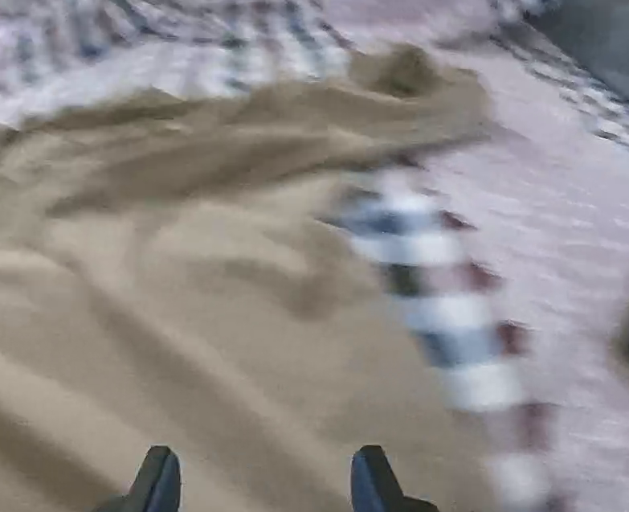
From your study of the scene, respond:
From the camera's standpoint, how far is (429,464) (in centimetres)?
19.5

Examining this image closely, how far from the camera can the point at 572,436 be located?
0.21 m

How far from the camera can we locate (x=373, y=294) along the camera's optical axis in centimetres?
26.3

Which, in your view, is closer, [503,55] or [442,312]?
[442,312]

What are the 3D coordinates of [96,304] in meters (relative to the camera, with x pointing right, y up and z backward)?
(-0.120, -0.024, -0.255)

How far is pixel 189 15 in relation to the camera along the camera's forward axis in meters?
0.70

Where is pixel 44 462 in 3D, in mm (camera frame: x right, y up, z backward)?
(-124, -92, -188)

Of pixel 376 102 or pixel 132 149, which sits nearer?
pixel 132 149

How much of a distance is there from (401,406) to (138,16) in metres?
0.74

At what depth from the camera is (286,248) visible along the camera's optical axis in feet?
0.96

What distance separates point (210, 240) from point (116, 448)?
5.68 inches

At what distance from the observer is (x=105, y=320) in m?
0.25

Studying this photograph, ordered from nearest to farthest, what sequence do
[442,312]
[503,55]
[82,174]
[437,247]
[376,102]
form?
[442,312], [437,247], [82,174], [376,102], [503,55]

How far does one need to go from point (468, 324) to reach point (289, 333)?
0.314ft

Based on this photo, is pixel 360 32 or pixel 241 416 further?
pixel 360 32

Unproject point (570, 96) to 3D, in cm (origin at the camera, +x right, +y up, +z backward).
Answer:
(33.0, 21.5, -55.4)

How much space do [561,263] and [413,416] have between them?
0.501ft

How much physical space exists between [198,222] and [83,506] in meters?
0.20

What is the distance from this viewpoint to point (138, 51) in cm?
66.4

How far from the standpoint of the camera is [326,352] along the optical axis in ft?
0.78

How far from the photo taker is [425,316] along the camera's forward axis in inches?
10.19

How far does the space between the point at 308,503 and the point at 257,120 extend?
0.33 meters

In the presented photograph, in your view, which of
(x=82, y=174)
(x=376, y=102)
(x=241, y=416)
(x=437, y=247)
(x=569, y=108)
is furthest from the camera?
(x=569, y=108)
